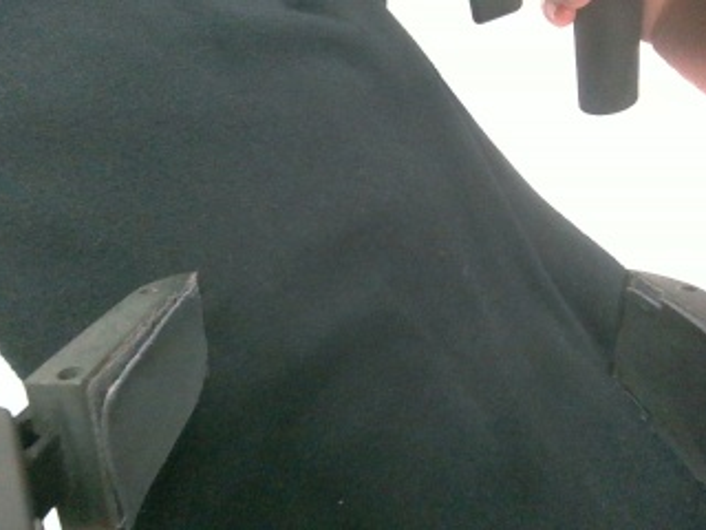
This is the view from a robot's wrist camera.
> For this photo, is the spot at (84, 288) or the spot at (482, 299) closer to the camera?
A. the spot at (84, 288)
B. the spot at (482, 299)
A
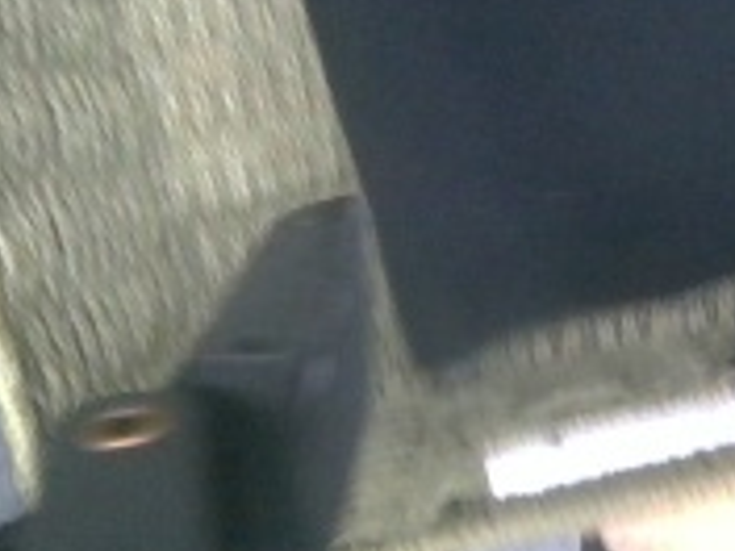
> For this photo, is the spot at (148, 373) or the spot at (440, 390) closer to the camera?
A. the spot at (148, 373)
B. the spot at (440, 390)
A
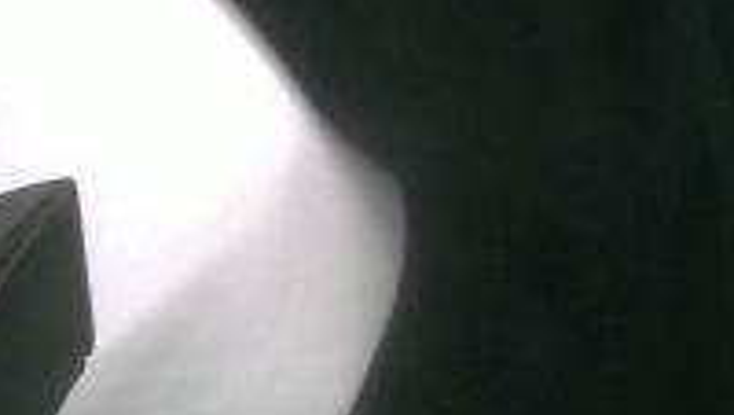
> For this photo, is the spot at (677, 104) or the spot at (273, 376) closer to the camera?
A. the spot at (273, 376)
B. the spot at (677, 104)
A
